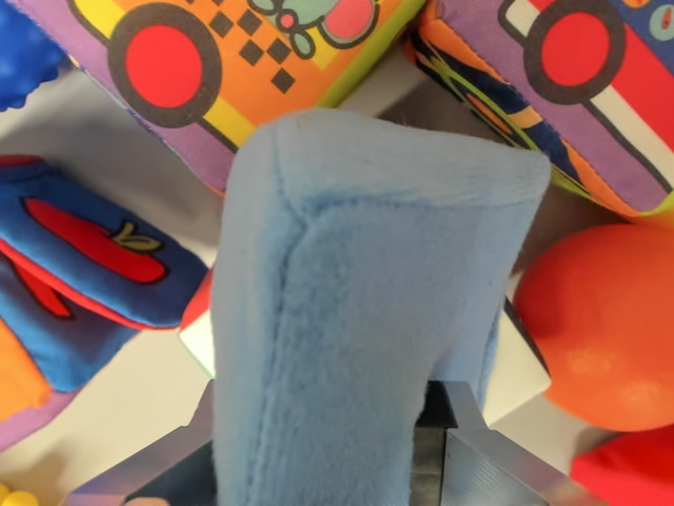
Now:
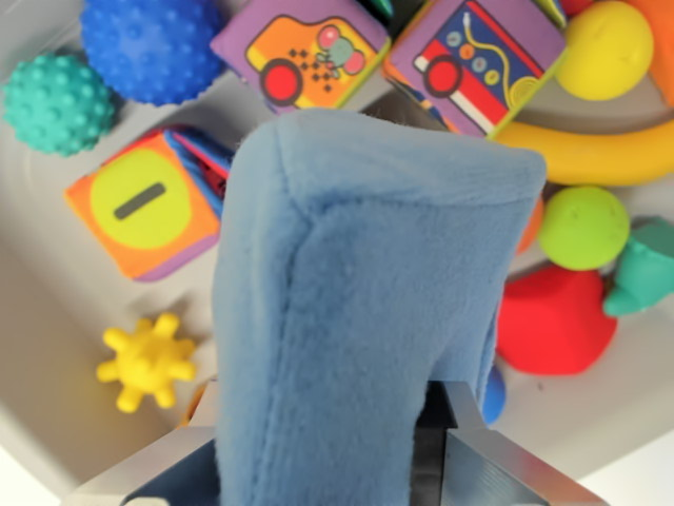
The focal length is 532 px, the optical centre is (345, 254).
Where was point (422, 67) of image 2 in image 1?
[524, 27]
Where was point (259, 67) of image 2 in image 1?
[106, 29]
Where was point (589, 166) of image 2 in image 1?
out of view
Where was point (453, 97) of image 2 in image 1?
[597, 101]
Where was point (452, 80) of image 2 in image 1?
[598, 60]
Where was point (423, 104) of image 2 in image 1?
[517, 117]
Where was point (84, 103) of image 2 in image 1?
out of view
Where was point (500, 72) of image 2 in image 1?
out of view
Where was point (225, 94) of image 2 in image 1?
[102, 96]
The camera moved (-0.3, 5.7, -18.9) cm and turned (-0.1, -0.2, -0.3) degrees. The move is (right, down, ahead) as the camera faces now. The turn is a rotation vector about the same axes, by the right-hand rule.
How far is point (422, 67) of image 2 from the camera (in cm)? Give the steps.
Same point in image 1: (524, 27)
Lens distortion: small
Corrected for the turn = (524, 27) rotated by (0.1, 0.2, 0.3) degrees = (527, 27)
Parallax in x = 527 - 422 = 105 px
Pixels from centre = 527 - 345 = 182 px
Depth = (focal length × move right - pixels from centre × move ahead) / parallax = (532 × (-0.3) - 182 × (-18.9)) / 105 = (-159.6 - (-3439.8)) / 105 = 3280.2 / 105 = 31.2 cm
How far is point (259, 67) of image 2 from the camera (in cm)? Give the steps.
Same point in image 1: (106, 29)
Lens distortion: small
Corrected for the turn = (106, 29) rotated by (0.1, 0.2, 0.3) degrees = (109, 27)
Parallax in x = 109 - 259 = -150 px
Pixels from centre = 109 - 345 = -236 px
Depth = (focal length × move right - pixels from centre × move ahead) / parallax = (532 × (-0.3) - (-236) × (-18.9)) / (-150) = (-159.6 - 4460.4) / (-150) = -4620 / (-150) = 30.8 cm
